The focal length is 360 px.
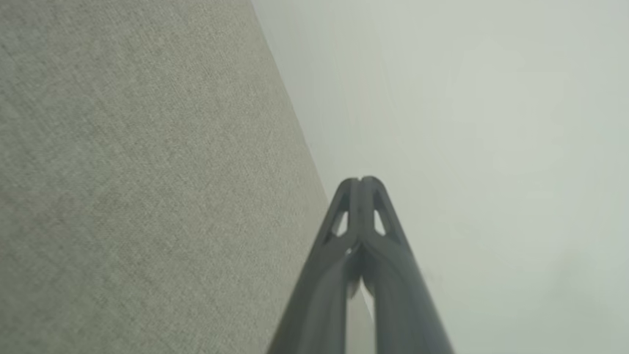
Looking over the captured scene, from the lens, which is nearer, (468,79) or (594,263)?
(468,79)

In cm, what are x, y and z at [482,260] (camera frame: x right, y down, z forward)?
(40.2, 20.1, 81.9)

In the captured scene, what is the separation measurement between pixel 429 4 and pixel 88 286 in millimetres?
546

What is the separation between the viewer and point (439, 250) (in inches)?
32.76

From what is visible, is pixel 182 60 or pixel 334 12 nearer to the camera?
pixel 182 60

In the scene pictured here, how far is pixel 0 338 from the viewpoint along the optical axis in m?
0.139

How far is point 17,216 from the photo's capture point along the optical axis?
0.147 m

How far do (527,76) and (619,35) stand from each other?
14.6 cm

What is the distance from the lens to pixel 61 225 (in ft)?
0.528

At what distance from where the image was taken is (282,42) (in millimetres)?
619

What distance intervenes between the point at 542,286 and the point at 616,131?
0.450 metres

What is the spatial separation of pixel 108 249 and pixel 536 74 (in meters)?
0.620

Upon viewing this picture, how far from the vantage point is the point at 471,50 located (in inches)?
21.46

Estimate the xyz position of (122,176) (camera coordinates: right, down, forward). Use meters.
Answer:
(-0.091, -0.001, 0.188)

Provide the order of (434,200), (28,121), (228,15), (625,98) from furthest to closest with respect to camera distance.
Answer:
(434,200) > (625,98) > (228,15) > (28,121)

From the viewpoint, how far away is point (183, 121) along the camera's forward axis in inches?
9.05

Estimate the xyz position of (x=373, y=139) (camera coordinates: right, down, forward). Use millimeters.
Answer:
(114, -75, 689)

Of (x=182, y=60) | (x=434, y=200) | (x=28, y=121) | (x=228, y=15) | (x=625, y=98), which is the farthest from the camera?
(x=434, y=200)

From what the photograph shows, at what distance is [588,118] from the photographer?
558 millimetres

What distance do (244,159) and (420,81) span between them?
1.370 feet

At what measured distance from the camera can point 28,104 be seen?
15.3 cm

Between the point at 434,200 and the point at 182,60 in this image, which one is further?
the point at 434,200

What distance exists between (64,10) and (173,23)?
0.071m
